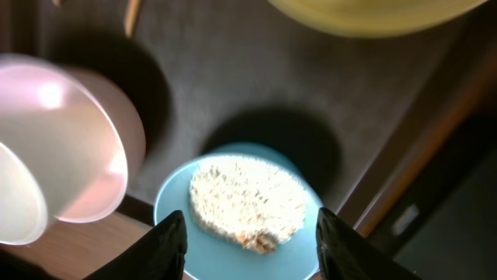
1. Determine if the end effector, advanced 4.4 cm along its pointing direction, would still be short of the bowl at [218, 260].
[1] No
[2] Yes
2
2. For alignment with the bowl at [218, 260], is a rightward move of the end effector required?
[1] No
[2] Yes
1
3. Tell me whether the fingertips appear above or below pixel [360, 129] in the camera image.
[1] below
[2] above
1
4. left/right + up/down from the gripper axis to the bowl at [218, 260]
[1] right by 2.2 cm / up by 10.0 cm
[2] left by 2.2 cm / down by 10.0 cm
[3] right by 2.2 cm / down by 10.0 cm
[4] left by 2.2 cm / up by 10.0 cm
2
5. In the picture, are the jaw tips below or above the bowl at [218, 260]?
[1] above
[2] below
1
